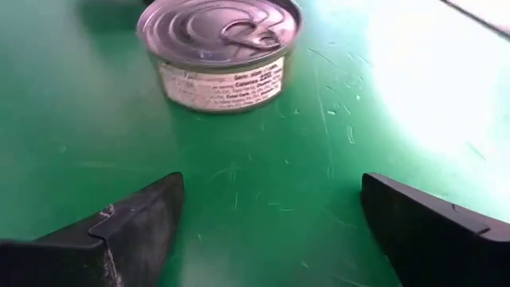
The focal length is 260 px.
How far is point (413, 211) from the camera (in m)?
0.077
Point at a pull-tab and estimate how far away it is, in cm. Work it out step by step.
Position in the image: (260, 39)
Endpoints: (224, 27), (279, 39)
Apparent size = sqrt((279 - 224)**2 + (39 - 27)**2) = 56 px
Real size ~ 2.7 cm
Distance from the camera = focal length * real size / apparent size = 260 * 2.7 / 56 = 12.5 cm
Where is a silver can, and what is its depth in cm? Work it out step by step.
Position in the image: (218, 42)
Endpoints: (152, 56), (289, 56)
Apparent size = 289 - 152 = 137 px
Real size ~ 6.3 cm
Distance from the camera = focal length * real size / apparent size = 260 * 6.3 / 137 = 12.0 cm
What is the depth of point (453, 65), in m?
0.155
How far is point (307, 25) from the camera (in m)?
0.182
